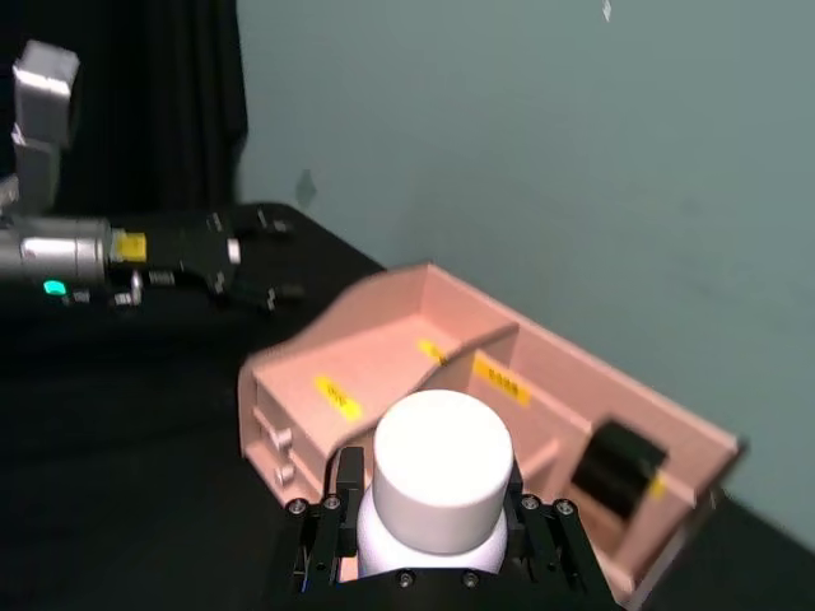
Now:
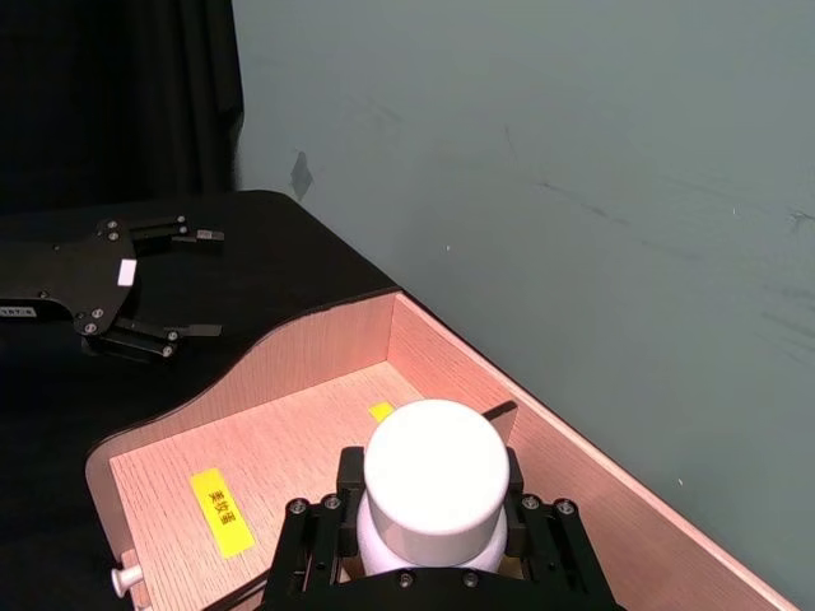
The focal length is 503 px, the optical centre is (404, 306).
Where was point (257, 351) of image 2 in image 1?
[344, 302]
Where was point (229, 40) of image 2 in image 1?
[237, 72]
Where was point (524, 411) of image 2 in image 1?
[524, 331]
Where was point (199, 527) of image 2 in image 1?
[327, 407]
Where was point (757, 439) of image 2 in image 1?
[672, 360]
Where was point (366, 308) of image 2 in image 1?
[409, 275]
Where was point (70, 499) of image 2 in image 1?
[196, 421]
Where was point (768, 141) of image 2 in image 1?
[666, 160]
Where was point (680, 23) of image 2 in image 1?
[609, 83]
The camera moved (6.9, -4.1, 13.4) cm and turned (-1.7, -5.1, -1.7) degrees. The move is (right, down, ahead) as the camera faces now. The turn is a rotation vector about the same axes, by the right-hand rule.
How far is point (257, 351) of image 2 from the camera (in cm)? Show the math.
In image 1: (344, 302)
Lens distortion: small
With the camera's turn undone = (344, 302) rotated by (1.7, 5.1, 1.7) degrees = (389, 286)
Shift in x = 389 - 257 = 132 px
Pixels from centre = 389 - 404 = -15 px
Depth = (focal length * move right - pixels from centre * move ahead) / shift = (503 * 6.9 - (-15) * 13.4) / 132 = (3470.7 - (-201)) / 132 = 3671.7 / 132 = 27.8 cm
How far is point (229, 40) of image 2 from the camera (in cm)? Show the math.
In image 1: (237, 72)
Lens distortion: small
With the camera's turn undone = (237, 72) rotated by (1.7, 5.1, 1.7) degrees = (290, 55)
Shift in x = 290 - 229 = 61 px
Pixels from centre = 290 - 404 = -114 px
Depth = (focal length * move right - pixels from centre * move ahead) / shift = (503 * 6.9 - (-114) * 13.4) / 61 = (3470.7 - (-1527.6)) / 61 = 4998.3 / 61 = 81.9 cm
